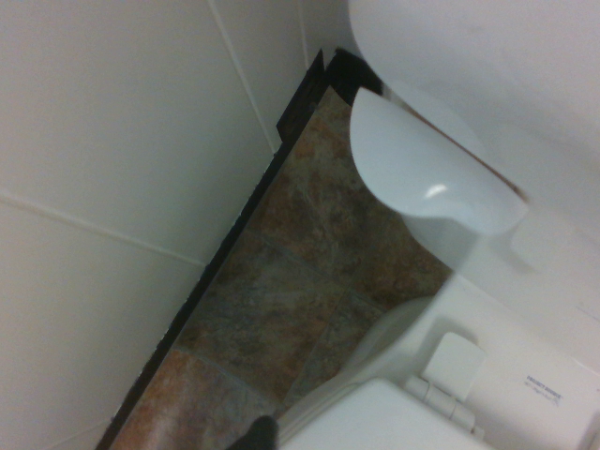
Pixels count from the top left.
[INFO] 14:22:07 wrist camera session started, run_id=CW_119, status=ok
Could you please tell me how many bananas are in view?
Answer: There are no bananas in view.
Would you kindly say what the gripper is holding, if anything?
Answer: The gripper doesn't appear to be holding anything.
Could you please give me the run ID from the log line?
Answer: The run ID is CW_119.
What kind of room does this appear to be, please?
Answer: A bathroom or toilet room.
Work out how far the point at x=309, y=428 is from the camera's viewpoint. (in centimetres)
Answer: roughly 40.4 centimeters
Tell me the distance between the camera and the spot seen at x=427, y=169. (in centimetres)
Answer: roughly 19.5 centimeters
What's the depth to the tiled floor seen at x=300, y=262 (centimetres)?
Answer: roughly 82.3 centimeters
